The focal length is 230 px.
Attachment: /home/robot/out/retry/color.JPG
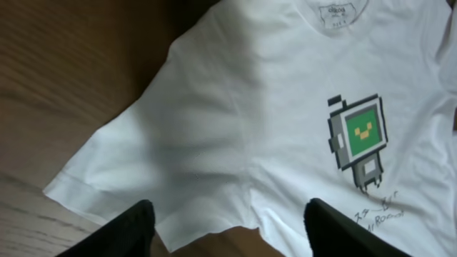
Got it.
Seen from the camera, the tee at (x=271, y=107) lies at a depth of 27.1 centimeters.
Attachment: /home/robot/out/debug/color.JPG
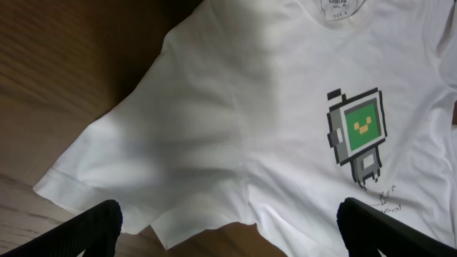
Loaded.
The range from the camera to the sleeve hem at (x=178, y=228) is 23.0 centimeters.
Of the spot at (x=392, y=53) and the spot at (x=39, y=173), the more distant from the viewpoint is the spot at (x=392, y=53).
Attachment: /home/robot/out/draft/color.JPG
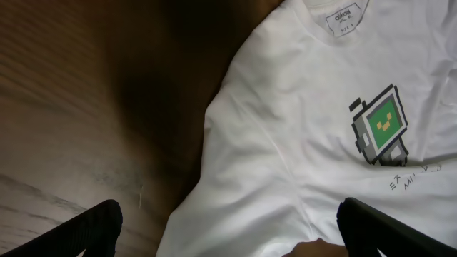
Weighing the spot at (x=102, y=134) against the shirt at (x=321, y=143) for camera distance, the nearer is the spot at (x=102, y=134).
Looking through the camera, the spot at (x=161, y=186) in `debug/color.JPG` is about 22.2 centimeters away.
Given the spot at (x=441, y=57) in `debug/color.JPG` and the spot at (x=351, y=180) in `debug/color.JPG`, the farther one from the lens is the spot at (x=441, y=57) in `debug/color.JPG`.
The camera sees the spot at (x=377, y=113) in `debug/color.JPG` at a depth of 33.6 centimeters.
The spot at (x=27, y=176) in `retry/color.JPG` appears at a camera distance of 18.6 centimeters.
